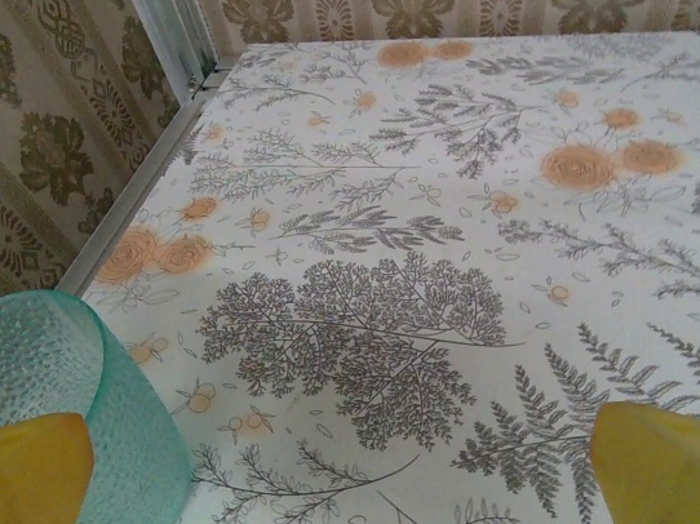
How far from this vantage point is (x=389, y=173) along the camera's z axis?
32.3cm

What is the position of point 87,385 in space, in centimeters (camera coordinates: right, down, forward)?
(-9.6, 4.5, 17.9)

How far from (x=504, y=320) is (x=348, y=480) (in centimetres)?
10.4

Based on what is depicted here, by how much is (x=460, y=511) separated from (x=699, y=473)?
0.473 ft

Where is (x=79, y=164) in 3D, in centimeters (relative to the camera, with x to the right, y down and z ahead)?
(-21.3, -7.7, 38.4)

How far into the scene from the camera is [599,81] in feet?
1.148

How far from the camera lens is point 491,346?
23.9cm

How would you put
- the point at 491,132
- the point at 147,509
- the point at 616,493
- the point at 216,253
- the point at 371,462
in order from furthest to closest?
the point at 491,132 → the point at 216,253 → the point at 371,462 → the point at 147,509 → the point at 616,493

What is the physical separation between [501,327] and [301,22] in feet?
1.133

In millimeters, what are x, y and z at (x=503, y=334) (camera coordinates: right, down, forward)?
(72, 34, 242)

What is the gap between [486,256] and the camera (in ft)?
0.890

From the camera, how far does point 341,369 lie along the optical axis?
0.794ft

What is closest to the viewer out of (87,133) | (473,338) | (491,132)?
(473,338)

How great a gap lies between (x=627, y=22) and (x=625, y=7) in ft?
0.042

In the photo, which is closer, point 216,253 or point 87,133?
point 216,253

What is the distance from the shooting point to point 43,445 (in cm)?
8.0

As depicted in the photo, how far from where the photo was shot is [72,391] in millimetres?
177

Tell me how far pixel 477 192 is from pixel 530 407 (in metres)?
0.132

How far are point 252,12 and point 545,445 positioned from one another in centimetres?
42.7

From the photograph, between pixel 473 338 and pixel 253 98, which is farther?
pixel 253 98

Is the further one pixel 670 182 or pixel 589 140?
pixel 589 140

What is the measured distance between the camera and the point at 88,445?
0.095 metres

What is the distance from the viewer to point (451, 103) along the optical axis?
14.16 inches
